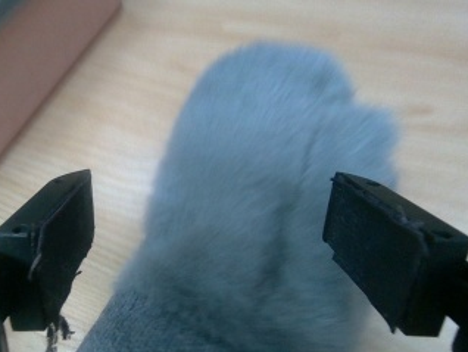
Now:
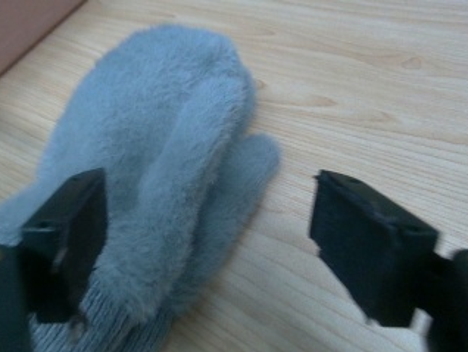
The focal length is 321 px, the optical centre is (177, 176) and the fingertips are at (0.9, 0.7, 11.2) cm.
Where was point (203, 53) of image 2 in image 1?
[312, 75]
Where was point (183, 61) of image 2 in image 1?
[294, 86]
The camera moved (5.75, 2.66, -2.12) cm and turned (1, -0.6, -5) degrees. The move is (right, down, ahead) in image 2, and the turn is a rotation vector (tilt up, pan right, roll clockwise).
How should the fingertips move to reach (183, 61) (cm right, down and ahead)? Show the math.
Same point in image 1: (294, 86)
Lens distortion: small
Without the rotation = (294, 86) rotated by (-1, 0.6, 5) degrees = (304, 102)
Disparity in x = 304 − 183 = 121 px
Pixels from centre = 304 − 177 = 127 px
Depth = (focal length × move right − pixels from centre × move ahead) / disparity = (321 × 5.75 − 127 × (-2.12)) / 121 = (1845.75 − (-269.24)) / 121 = 2114.99 / 121 = 17.5 cm
Right of the camera = (x − centre x) × depth / focal length = (183 − 177) × 17.5 / 321 = 0.3 cm
Down from the camera = (y − centre y) × depth / focal length = (61 − 176) × 17.5 / 321 = -6.3 cm
Offset = (right, down, depth) − fingertips = (0.3, -6.3, 17.5) − (0.9, 0.7, 11.2) = (-0.6, -7.0, 6.3) cm
Would the fingertips close on that exact spot? no
